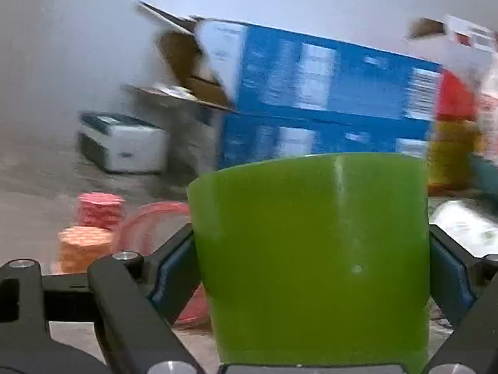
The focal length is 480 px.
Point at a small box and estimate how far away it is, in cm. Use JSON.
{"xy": [121, 143], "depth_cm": 57.4}
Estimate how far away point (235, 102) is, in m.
0.53
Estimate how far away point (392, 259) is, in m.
0.11
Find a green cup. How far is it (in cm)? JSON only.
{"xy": [312, 249], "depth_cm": 10.9}
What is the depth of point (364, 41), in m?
0.91
